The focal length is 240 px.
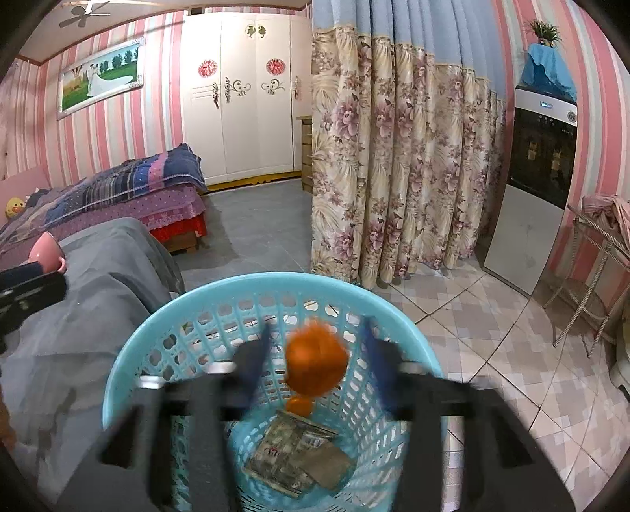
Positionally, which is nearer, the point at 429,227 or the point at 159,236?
the point at 429,227

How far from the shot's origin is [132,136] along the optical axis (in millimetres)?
2076

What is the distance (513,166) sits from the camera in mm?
817

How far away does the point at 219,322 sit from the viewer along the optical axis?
23.8 cm

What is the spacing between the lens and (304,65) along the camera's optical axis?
2172 millimetres

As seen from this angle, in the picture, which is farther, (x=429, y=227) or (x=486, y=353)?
(x=429, y=227)

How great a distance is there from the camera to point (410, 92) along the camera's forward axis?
596 mm

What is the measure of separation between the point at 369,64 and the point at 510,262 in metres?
1.126

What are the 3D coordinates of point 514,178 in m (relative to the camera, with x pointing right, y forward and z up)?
(0.965, 0.836, 0.391)

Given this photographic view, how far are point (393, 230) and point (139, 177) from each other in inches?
48.54

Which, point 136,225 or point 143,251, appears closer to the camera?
point 143,251

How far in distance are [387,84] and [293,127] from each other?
7.346 feet

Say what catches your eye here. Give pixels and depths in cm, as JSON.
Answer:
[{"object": "light blue plastic basket", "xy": [130, 362], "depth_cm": 14.6}, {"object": "crumpled printed wrapper", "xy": [298, 450], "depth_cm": 26.1}]

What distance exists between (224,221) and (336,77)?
1.403 m

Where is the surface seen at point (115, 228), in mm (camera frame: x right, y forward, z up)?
(-416, 376, 62)

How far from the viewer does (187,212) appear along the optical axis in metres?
1.102

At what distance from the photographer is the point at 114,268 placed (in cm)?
26.5

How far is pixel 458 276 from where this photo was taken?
1.093 m
